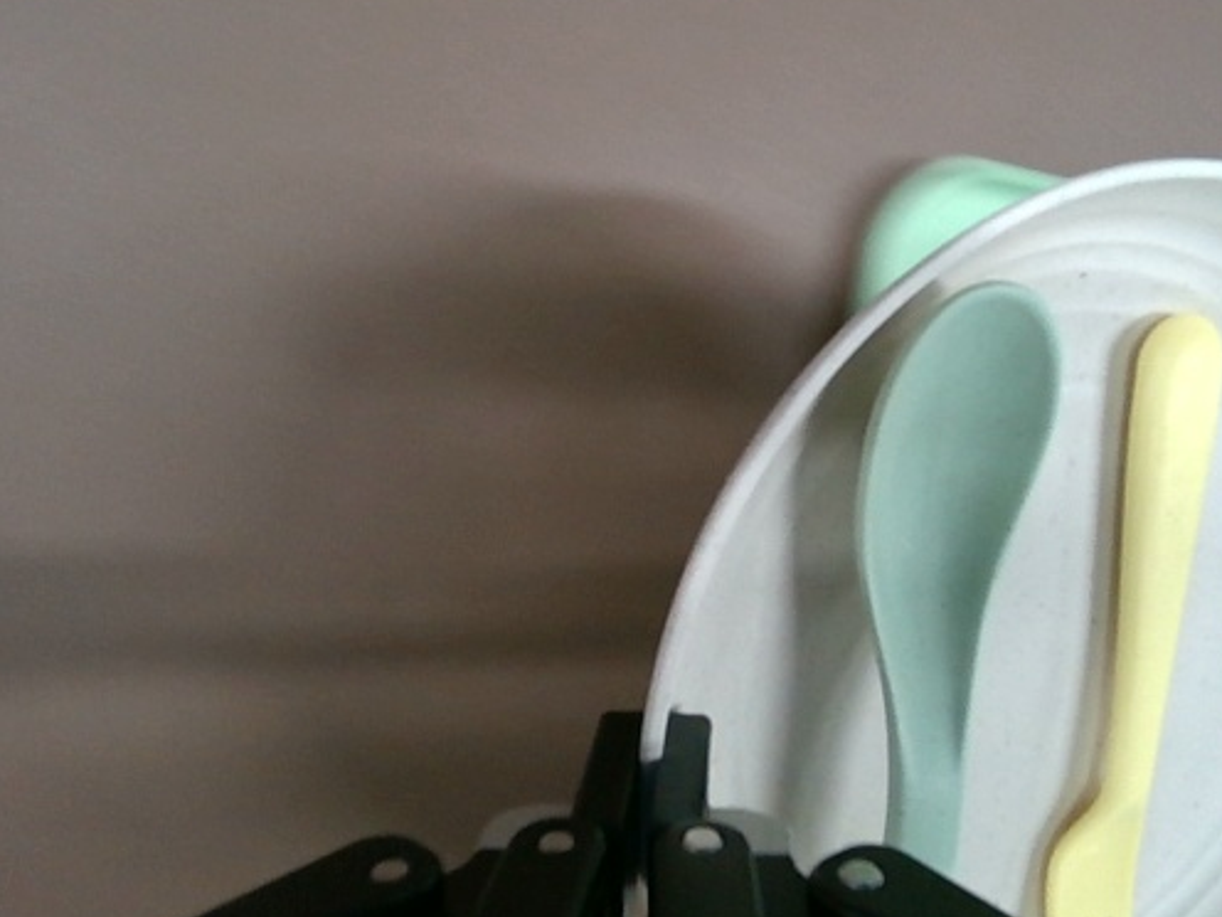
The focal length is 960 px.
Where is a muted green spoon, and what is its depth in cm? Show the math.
Location: (964, 410)
Edges: (889, 740), (992, 283)
Span in pixels = sqrt((992 - 889)^2 + (740 - 283)^2) = 468 px
Real span: about 8.4 cm
Distance = focal length * real span / span in pixels = 960 * 8.4 / 468 = 17.2 cm
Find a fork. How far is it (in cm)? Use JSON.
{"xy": [1090, 878], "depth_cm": 21.2}
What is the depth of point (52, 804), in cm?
23.4
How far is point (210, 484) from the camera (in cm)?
23.4
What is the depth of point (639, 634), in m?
0.29
